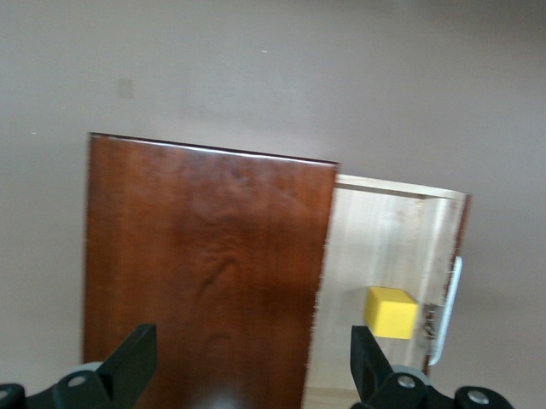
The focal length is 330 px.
estimated 3D distance, point 272,182 to point 371,338 = 8.9 in
viewer distance to point 371,338 = 5.3 in
closer: point 136,160 or point 494,79 = Point 136,160
point 392,363 depth from viewpoint = 18.7 in
measured depth of point 523,367 = 24.1 in
point-to-point distance point 358,221–point 523,367 = 18.8 in
point 358,221 depth from viewpoint = 17.4 in
